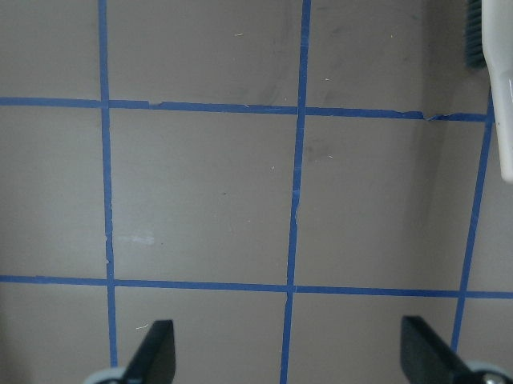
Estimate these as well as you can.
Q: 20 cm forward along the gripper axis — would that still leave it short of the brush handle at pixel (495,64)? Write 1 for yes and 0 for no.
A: 1
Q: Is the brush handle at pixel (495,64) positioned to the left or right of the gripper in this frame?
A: right
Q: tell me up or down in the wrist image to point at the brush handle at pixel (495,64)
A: up
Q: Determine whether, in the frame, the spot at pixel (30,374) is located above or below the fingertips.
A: below
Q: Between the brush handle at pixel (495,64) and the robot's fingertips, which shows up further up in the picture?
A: the brush handle at pixel (495,64)
